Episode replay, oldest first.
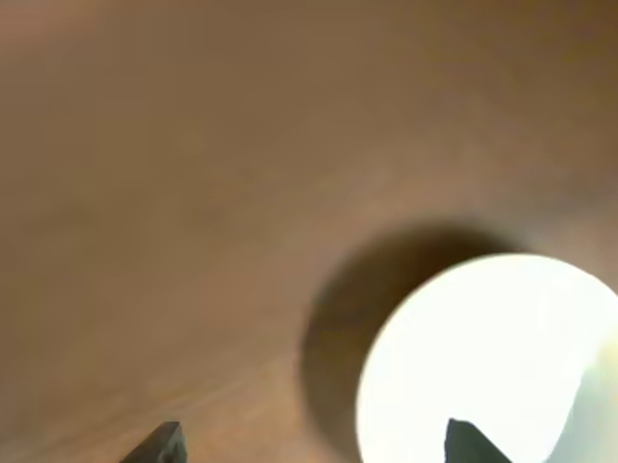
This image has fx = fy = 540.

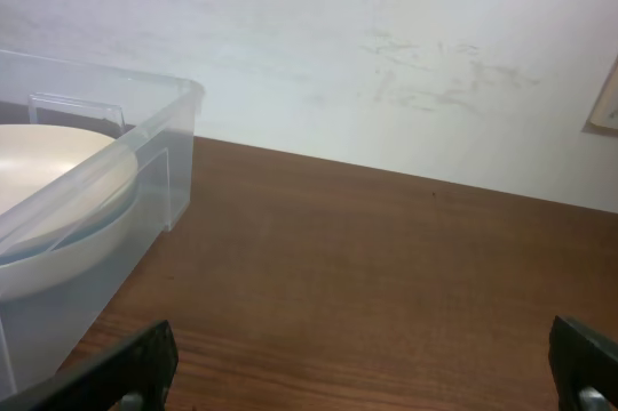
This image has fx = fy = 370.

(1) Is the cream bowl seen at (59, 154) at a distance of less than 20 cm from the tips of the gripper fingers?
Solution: No.
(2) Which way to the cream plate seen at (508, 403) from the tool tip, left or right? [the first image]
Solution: Right.
